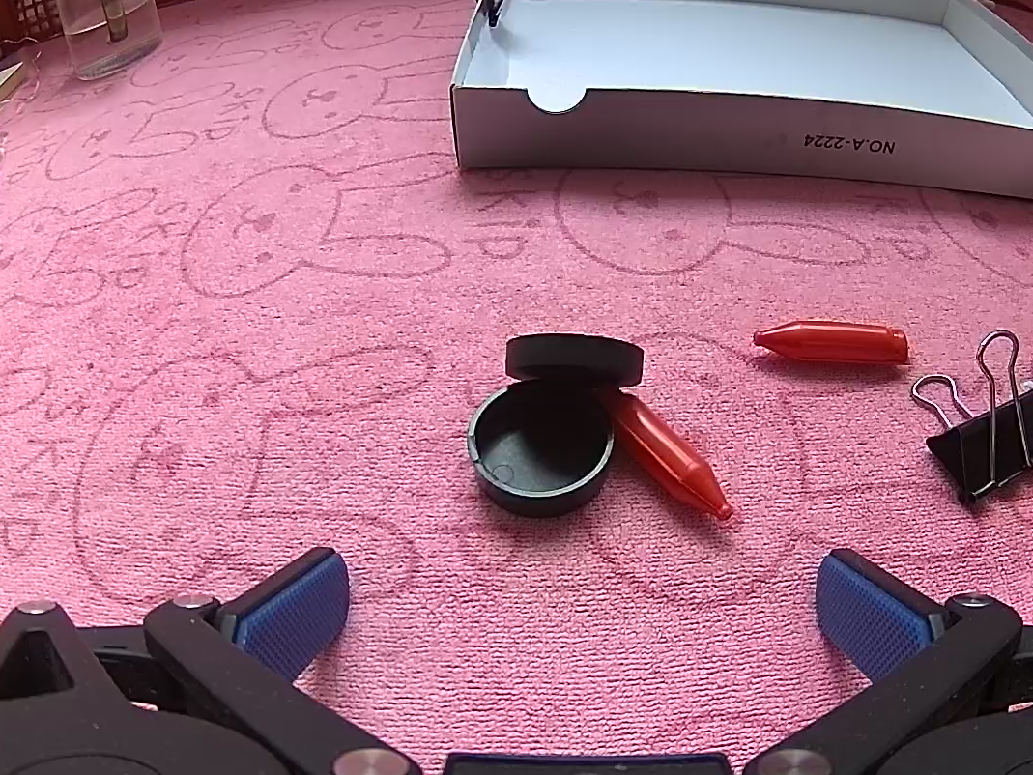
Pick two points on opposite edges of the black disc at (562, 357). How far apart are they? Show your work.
Real size: about 3.3 cm
Edge pixels: (506, 352), (643, 365)
Apparent size = sqrt((643 - 506)^2 + (365 - 352)^2) = 138 px
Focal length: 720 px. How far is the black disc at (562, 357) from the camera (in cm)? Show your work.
Depth = focal length * real size / apparent size = 720 * 3.3 / 138 = 17.2 cm
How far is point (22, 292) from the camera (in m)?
0.225
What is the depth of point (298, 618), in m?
0.116
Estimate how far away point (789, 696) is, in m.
0.139
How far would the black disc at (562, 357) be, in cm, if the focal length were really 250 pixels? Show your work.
Depth = focal length * real size / apparent size = 250 * 3.3 / 138 = 6.0 cm
